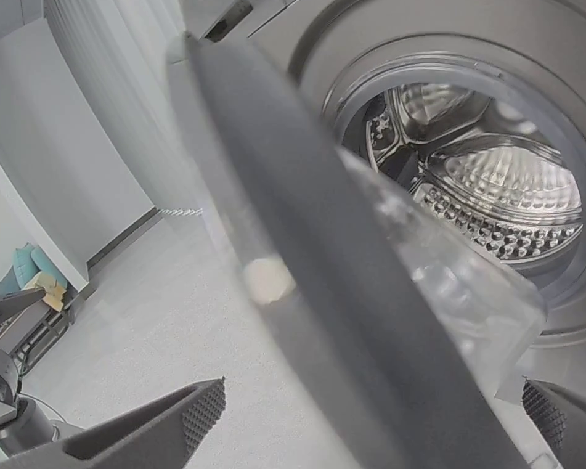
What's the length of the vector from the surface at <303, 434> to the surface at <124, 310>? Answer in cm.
168.7 centimetres
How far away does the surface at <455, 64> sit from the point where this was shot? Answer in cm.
20.5 centimetres
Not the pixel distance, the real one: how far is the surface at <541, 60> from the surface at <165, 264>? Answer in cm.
238.0 centimetres
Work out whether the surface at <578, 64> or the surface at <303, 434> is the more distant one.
the surface at <303, 434>
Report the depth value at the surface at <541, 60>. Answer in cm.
15.5 centimetres
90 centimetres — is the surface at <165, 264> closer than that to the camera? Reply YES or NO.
NO
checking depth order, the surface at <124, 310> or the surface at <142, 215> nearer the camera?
the surface at <124, 310>
